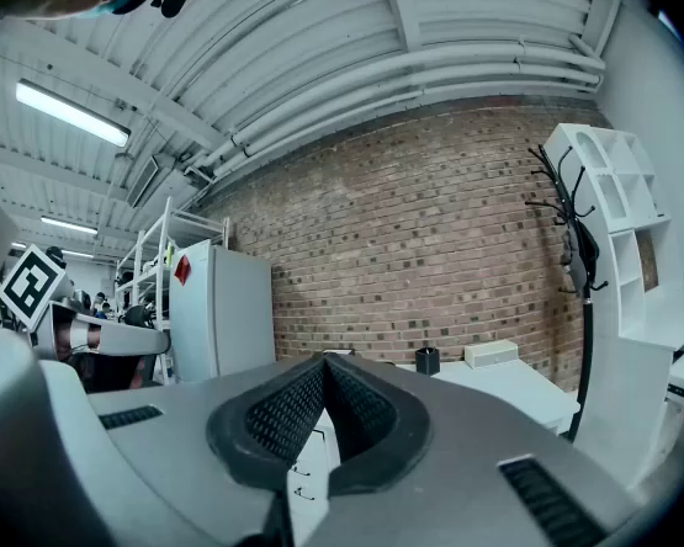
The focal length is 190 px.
<question>Estimate how far from the lens the point at <367, 311> is. No need to be exact. Don't use digits.</question>
<answer>One hundred fifteen centimetres</answer>
<question>For the point at <337, 230> and the point at <488, 303>, which is farther from the camera?</question>
<answer>The point at <337, 230></answer>
<question>whats closer to the camera the point at <314, 272> or the point at <439, 208></question>
<answer>The point at <439, 208></answer>
<question>which one is more distant the point at <394, 211> or the point at <439, 330></question>
<answer>The point at <394, 211></answer>
<question>Based on this photo, what's the distance between the point at <337, 230> and the point at <488, 303>? No need to be exact. Don't use digits.</question>
<answer>One hundred five centimetres</answer>
